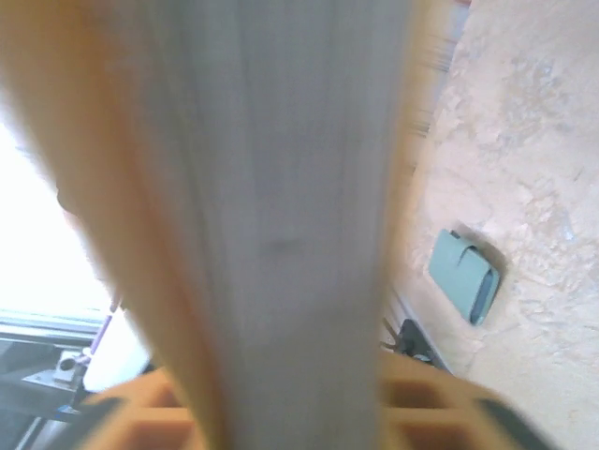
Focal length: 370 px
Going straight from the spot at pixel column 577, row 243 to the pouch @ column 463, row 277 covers 12.9 centimeters.
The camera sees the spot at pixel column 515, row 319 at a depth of 36.8 centimeters.
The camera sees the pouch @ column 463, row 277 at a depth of 42.6 centimeters.
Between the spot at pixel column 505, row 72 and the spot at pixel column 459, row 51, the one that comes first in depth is the spot at pixel column 505, row 72.
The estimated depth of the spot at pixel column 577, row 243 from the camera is 31.6 centimeters.
